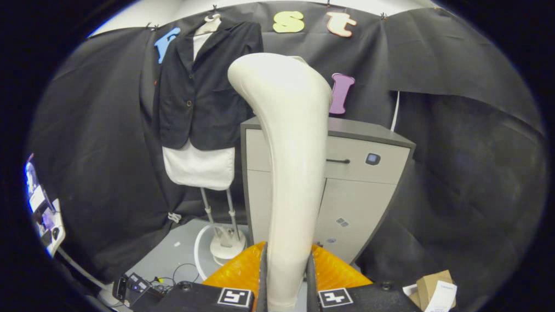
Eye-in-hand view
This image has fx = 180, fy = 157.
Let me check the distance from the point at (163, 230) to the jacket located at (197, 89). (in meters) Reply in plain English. They're about 1.485 metres apart.
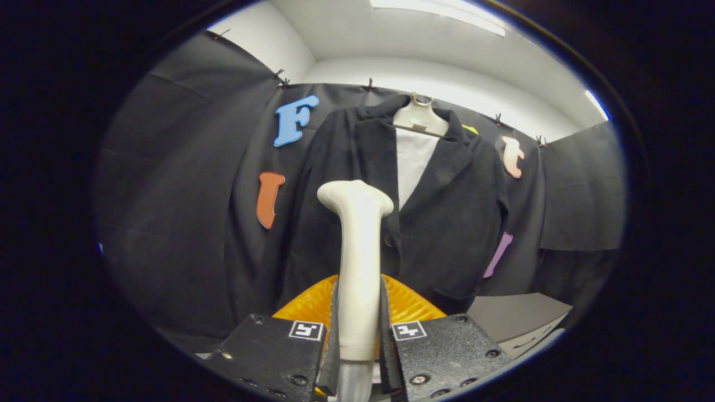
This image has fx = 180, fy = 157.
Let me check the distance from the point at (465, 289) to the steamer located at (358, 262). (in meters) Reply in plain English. They're about 0.247 metres apart.
